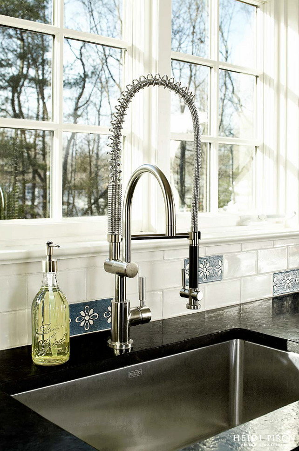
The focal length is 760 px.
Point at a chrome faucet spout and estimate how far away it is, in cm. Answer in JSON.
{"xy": [115, 215], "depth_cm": 161.3}
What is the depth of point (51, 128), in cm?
178.2
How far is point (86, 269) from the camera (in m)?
1.700
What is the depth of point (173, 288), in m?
1.867
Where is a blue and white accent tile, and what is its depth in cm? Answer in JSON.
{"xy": [90, 316], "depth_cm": 171.5}
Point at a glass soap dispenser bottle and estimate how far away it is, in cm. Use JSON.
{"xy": [50, 317], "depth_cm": 151.9}
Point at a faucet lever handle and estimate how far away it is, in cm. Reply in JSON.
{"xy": [142, 291], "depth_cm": 164.8}
